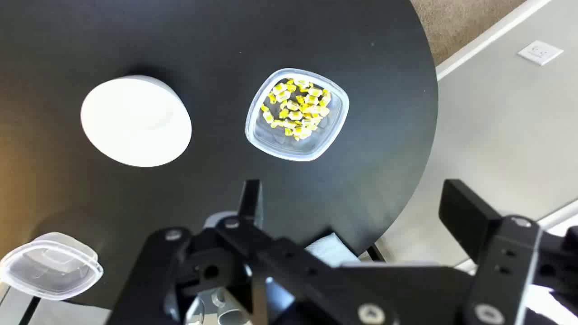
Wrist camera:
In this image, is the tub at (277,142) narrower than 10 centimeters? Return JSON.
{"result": false}
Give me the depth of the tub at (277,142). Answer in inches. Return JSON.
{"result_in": 26.1}
